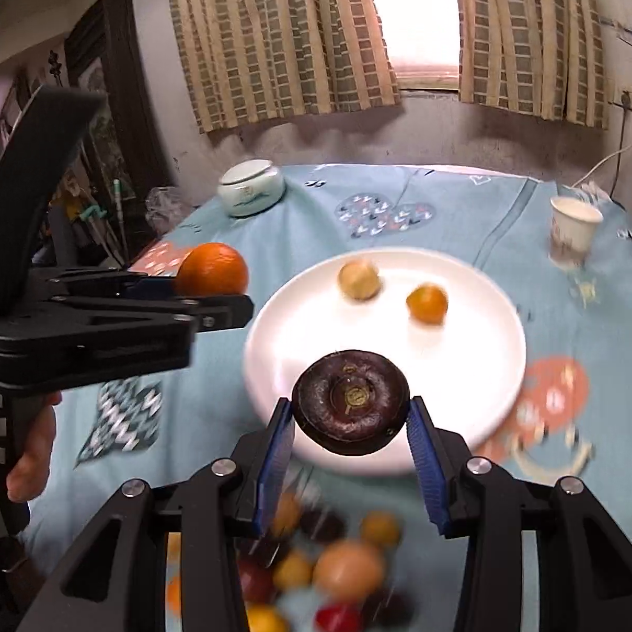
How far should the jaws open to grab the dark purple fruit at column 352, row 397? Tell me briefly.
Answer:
4.0 cm wide.
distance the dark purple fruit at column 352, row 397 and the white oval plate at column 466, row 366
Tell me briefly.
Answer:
Just about 19.5 cm.
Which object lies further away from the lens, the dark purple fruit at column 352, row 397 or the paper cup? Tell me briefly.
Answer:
The paper cup is more distant.
